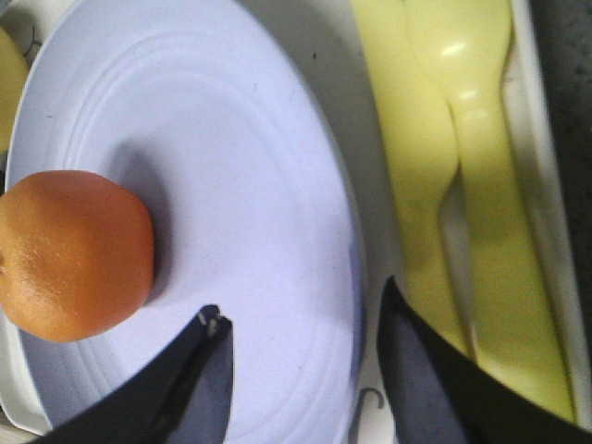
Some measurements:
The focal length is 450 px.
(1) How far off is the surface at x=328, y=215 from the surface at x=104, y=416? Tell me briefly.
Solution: Close to 0.101 meters.
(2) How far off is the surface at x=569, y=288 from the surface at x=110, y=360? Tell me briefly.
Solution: Close to 0.223 meters.
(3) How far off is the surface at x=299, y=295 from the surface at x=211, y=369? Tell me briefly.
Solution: Close to 0.082 meters.
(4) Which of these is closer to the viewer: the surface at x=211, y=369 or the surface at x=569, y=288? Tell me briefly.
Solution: It looks like the surface at x=211, y=369 is nearer.
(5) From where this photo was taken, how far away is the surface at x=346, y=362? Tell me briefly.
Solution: The depth is 0.152 meters.
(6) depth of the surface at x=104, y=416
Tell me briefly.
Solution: About 0.069 meters from the camera.
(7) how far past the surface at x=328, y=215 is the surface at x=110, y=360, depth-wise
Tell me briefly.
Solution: Around 0.091 meters deeper.
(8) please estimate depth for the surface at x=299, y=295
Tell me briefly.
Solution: The depth is 0.169 meters.
